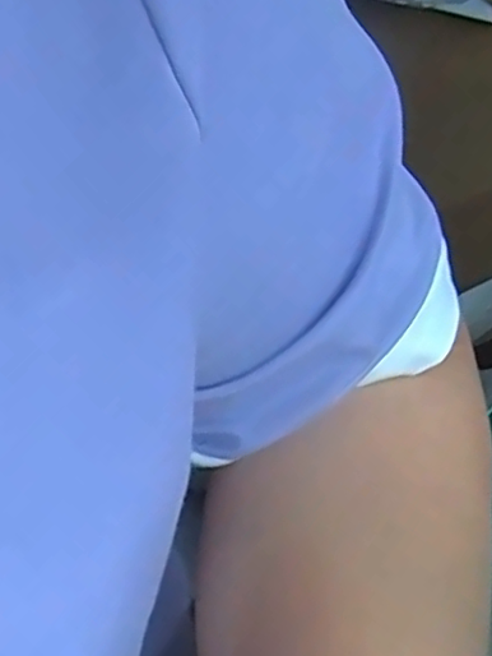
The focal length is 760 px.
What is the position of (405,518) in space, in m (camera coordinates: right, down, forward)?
(0.045, 0.052, 0.216)

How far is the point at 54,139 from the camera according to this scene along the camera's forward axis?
0.141m

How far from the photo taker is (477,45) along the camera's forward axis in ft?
2.300

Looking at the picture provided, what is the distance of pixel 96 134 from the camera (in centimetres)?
14.3

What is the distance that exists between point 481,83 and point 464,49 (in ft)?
0.128

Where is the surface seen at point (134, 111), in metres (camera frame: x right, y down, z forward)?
(-0.021, -0.042, 0.143)

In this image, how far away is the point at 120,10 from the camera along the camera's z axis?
0.136 metres

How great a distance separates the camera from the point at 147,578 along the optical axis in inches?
7.33

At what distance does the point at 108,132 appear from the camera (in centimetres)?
14.3

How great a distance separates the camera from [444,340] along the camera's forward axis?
0.254 m

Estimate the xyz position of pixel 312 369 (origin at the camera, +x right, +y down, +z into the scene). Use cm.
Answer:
(2.0, 1.1, 22.3)

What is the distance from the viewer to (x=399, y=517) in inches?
8.49

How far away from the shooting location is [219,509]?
0.242 m
